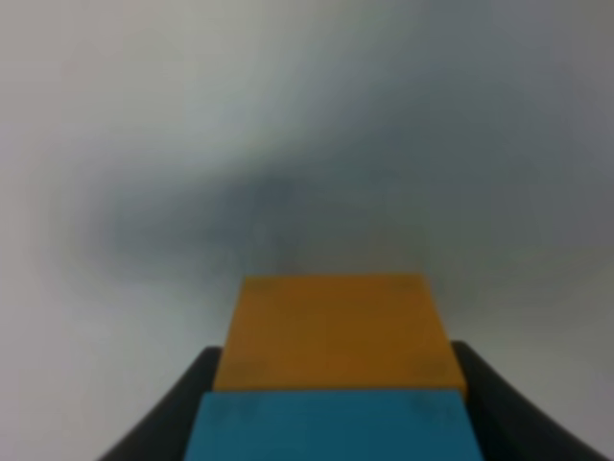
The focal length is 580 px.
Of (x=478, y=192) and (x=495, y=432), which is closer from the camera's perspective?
(x=495, y=432)

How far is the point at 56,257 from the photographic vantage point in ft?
0.48

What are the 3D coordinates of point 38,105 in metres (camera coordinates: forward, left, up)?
(0.137, 0.063, 0.030)

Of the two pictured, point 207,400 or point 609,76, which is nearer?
point 207,400

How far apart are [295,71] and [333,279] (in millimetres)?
48

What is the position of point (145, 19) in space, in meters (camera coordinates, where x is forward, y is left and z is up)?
(0.132, 0.036, 0.048)

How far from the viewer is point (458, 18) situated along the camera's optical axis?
0.13 m

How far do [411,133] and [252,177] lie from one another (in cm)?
3.9

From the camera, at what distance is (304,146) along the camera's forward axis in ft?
0.45

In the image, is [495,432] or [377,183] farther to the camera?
[377,183]

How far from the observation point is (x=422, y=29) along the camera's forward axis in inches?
5.03

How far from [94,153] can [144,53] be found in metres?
0.03

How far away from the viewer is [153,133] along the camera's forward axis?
0.14 metres

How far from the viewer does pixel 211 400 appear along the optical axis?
0.302 feet

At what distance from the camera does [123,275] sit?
147 millimetres

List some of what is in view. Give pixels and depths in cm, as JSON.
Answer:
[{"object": "orange cube", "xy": [336, 328], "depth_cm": 11.0}]

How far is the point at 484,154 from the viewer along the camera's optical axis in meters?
0.13

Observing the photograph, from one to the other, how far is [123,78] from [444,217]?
8.3 centimetres
